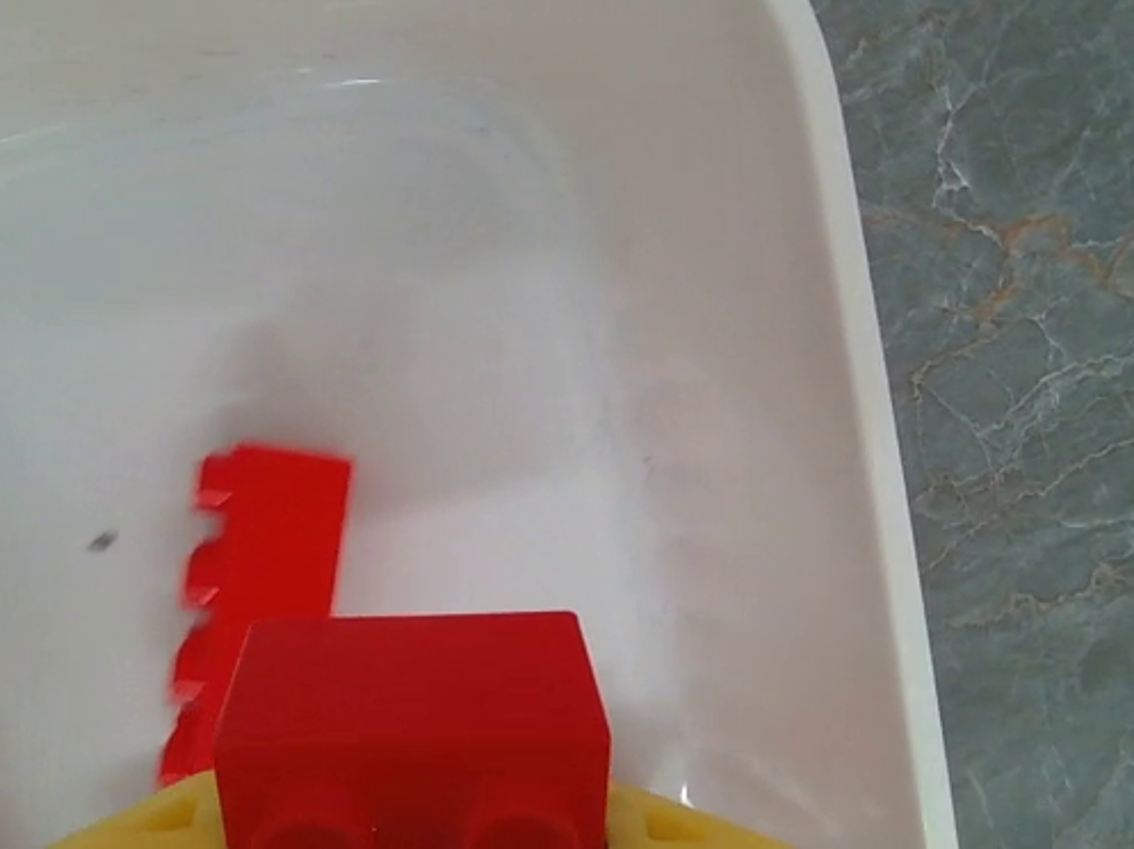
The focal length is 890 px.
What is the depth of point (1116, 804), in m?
0.22
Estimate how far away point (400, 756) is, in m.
0.07
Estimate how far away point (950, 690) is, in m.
0.20
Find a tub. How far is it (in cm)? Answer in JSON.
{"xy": [854, 411], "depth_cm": 12.5}
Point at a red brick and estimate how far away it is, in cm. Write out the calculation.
Location: (411, 822)
Edges: (224, 830), (605, 830)
Apparent span = 605 - 224 = 381 px
Real span: about 3.0 cm
Depth = focal length * real span / apparent span = 890 * 3.0 / 381 = 7.0 cm
